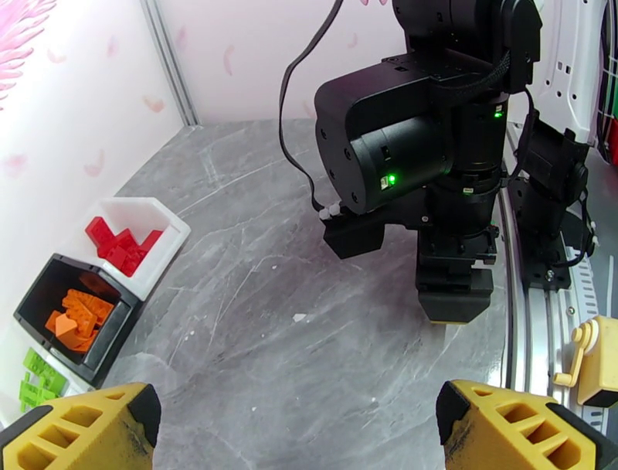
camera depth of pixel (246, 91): 27.7 in
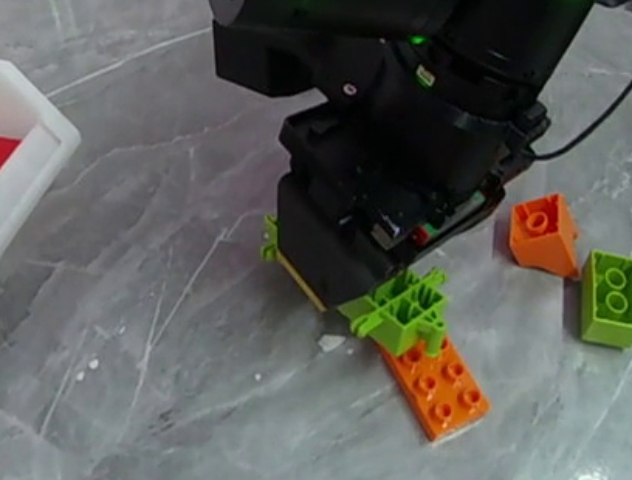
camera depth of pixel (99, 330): 12.7 in
